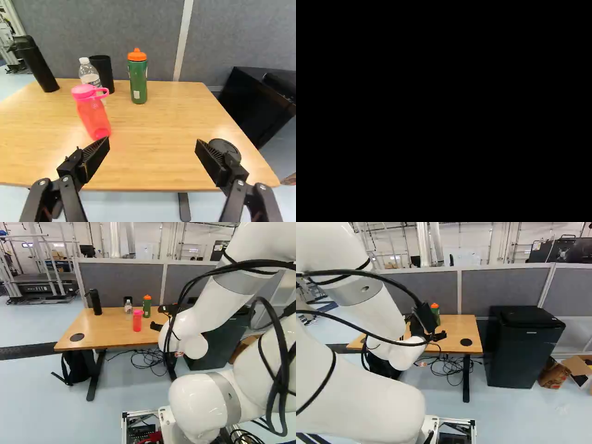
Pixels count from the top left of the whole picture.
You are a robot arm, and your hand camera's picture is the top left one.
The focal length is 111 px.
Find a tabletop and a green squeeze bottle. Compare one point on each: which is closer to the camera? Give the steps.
Tabletop: pixel (161, 154), depth ~ 32.1 cm
Green squeeze bottle: pixel (138, 83), depth ~ 44.1 cm
Depths: 32.1 < 44.1
Closer: tabletop
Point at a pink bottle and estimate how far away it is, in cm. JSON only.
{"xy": [94, 113], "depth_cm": 28.3}
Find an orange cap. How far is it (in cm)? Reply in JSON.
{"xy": [137, 56], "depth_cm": 38.7}
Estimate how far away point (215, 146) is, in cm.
34.5
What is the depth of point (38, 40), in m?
0.58
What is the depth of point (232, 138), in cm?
37.3
